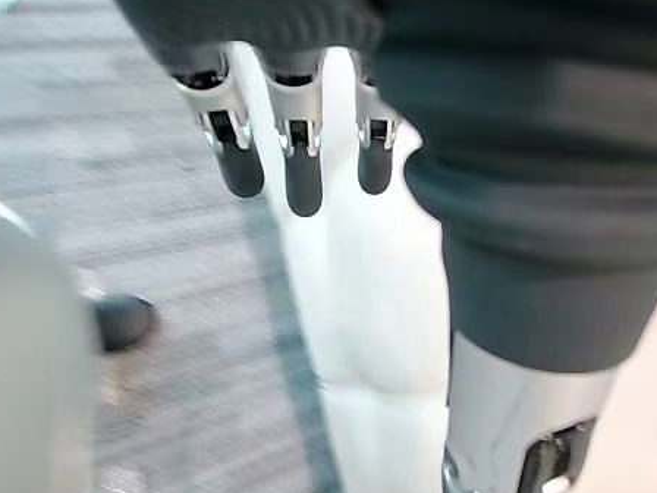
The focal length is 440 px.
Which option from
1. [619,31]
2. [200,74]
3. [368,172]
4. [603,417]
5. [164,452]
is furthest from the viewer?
[164,452]

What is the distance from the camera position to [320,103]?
154 mm

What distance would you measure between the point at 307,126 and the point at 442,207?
0.348 ft

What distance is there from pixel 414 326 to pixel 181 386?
0.403m

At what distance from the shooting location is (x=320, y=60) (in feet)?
0.428

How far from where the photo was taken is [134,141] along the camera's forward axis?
2.164 ft

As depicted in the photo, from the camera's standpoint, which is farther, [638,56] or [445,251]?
[445,251]

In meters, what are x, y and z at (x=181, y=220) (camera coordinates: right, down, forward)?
(-0.203, -0.034, 0.643)

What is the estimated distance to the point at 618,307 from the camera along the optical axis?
56 millimetres

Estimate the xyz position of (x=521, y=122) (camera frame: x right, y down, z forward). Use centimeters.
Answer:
(2.2, -1.4, 5.1)

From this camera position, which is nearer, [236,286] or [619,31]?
[619,31]

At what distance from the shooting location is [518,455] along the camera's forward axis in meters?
0.068

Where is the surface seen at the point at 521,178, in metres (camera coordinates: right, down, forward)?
(0.024, -0.009, 0.055)

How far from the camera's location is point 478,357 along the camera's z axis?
0.216 feet

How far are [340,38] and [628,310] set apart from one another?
5.6 cm

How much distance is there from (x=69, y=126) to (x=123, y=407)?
0.375m

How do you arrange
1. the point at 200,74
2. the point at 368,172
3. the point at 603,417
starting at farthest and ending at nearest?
the point at 603,417 > the point at 368,172 > the point at 200,74

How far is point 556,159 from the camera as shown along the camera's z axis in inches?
2.04

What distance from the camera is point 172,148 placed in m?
0.675

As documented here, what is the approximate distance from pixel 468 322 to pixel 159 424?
603 millimetres

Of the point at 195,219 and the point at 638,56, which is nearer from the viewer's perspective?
the point at 638,56

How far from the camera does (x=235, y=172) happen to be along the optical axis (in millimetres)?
169

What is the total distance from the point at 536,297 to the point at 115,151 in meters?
0.680
